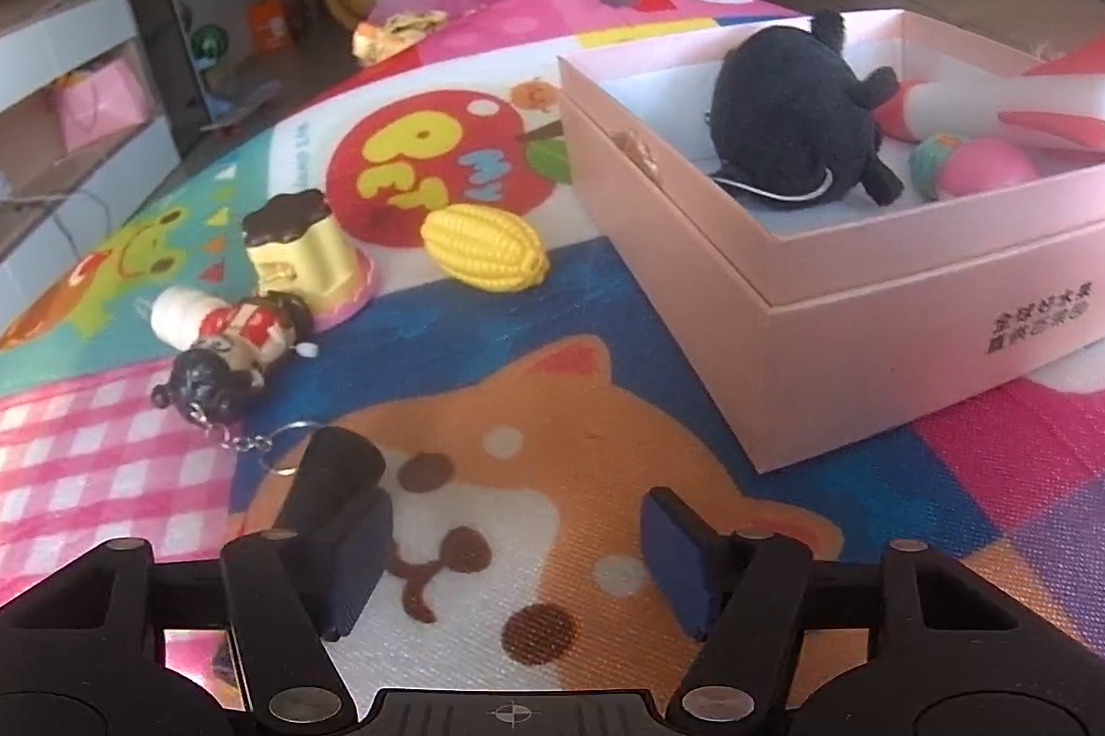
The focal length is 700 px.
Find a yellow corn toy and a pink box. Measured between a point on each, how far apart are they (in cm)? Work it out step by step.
Yellow corn toy: pixel (480, 248), depth ≈ 25.5 cm
Pink box: pixel (929, 295), depth ≈ 14.8 cm
Gap in the image plane ≈ 11.4 cm
Depth gap = 25.5 - 14.8 = 10.7 cm
Distance = √(gap in the image plane² + depth gap²) = √(11.4² + 10.7²) = 15.6 cm
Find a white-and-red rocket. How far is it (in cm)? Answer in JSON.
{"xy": [1041, 108], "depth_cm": 20.3}
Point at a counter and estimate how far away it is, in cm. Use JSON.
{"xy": [695, 463], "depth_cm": 18.2}
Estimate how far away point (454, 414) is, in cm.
21.9
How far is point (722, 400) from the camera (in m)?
0.19
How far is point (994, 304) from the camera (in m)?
0.15
